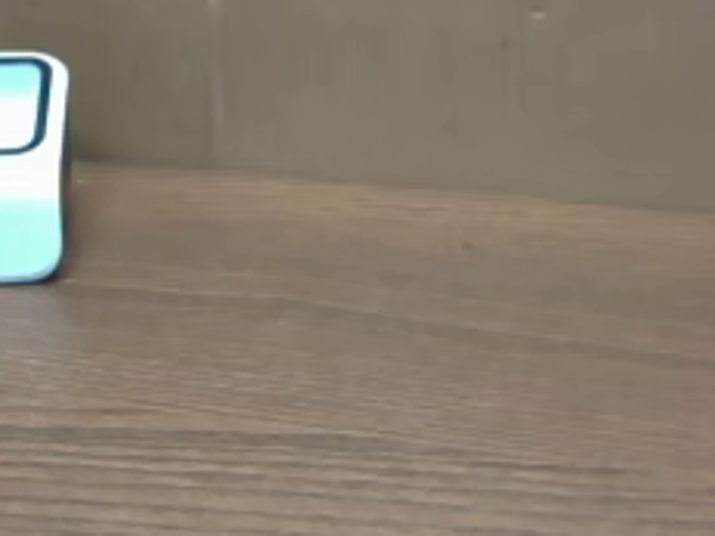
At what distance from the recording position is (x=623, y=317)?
0.509 metres

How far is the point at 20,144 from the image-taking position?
1.641 ft

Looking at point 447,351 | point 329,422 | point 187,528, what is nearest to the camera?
point 187,528

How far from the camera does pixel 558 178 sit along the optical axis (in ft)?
2.041

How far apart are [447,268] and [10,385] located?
236 mm

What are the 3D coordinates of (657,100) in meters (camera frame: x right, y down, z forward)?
(0.172, -0.097, 0.592)

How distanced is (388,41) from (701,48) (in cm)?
17.6

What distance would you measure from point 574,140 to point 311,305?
0.208 metres

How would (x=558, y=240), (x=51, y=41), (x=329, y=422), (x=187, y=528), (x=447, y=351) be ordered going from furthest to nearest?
(x=51, y=41)
(x=558, y=240)
(x=447, y=351)
(x=329, y=422)
(x=187, y=528)

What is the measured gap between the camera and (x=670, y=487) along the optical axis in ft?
1.308

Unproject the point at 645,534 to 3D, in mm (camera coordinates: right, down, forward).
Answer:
(102, 95, 375)

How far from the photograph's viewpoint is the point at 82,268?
1.725ft

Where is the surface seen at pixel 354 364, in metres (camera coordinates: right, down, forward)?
(-0.002, 0.043, 0.459)

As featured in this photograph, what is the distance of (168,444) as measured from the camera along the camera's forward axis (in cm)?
40.2

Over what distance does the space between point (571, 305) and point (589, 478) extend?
13.6 centimetres

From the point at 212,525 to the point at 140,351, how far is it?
119mm

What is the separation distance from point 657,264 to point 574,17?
14.7cm

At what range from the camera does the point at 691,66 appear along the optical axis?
58.2 cm

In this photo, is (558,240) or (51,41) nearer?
(558,240)

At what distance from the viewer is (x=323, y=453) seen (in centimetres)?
40.2

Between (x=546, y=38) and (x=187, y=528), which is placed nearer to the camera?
(x=187, y=528)

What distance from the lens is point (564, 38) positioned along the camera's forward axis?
582 millimetres

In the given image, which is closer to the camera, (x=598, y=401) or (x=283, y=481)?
(x=283, y=481)
